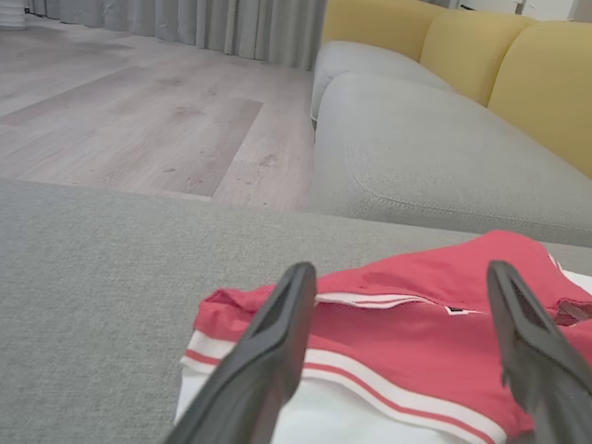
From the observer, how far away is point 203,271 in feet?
0.994

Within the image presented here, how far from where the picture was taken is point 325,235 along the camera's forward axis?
0.375 meters

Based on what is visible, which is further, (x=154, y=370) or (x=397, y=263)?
(x=397, y=263)

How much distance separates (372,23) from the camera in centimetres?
259.9

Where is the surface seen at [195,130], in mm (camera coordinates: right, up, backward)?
(-364, 341, -1775)

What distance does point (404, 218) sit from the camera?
23.41 inches

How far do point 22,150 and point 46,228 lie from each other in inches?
47.36

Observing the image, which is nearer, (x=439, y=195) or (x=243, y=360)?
(x=243, y=360)

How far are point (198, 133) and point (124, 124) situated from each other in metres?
0.243

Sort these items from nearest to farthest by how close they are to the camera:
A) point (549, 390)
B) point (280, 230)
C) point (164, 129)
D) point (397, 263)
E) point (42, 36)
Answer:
1. point (549, 390)
2. point (397, 263)
3. point (280, 230)
4. point (164, 129)
5. point (42, 36)

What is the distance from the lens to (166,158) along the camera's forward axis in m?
1.486

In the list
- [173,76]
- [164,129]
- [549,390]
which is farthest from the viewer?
[173,76]

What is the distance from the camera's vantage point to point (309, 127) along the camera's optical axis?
2.068 metres

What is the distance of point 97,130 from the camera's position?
160.3cm

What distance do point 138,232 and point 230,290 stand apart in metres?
0.132

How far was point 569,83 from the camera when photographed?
40.41 inches

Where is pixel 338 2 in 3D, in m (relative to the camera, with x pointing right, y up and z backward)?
(0.253, 1.303, -2.622)

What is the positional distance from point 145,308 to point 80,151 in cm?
130.9

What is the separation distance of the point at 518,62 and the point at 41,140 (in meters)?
1.512

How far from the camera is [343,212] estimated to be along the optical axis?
63.5 cm

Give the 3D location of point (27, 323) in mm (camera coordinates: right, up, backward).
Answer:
(-133, -52, -248)

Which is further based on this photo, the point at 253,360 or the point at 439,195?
the point at 439,195

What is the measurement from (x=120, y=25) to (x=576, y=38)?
3266 mm
